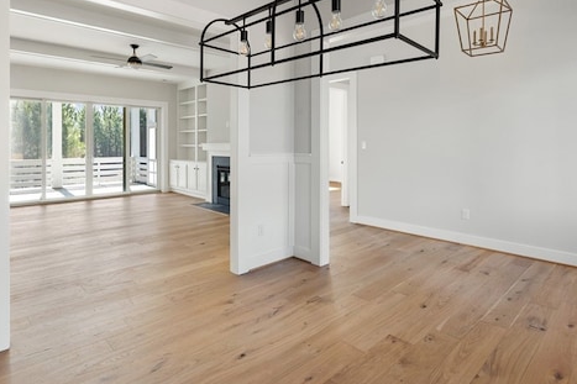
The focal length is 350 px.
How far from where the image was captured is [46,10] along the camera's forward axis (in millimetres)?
4235

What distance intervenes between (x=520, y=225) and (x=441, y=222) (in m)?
0.87

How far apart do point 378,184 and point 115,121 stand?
251 inches

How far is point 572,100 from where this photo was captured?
3.34m

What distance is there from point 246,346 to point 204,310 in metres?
0.59

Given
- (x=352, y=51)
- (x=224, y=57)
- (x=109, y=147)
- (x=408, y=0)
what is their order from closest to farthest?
1. (x=408, y=0)
2. (x=352, y=51)
3. (x=224, y=57)
4. (x=109, y=147)

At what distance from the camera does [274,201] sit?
358cm

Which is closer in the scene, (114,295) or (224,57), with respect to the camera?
(114,295)

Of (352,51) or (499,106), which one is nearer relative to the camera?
(499,106)

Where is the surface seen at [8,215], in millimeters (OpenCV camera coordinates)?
(-1611, 130, 2120)

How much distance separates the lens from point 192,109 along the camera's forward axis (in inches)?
349

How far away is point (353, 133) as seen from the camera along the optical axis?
5345 mm

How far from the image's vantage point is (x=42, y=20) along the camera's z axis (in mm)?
4603

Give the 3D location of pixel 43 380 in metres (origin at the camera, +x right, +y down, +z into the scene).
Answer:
(-1.23, 0.95, 1.89)

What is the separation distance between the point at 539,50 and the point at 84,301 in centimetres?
478

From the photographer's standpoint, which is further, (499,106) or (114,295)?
(499,106)

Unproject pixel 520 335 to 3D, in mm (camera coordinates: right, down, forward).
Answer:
(1475, 903, 2242)

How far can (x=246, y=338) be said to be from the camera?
2245mm

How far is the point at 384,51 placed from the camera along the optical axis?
15.5 ft

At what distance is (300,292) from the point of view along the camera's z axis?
9.63 ft

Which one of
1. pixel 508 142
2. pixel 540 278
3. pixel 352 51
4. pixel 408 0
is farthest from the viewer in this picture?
pixel 352 51

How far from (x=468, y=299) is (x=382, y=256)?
1.14m

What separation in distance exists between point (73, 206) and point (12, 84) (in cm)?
259
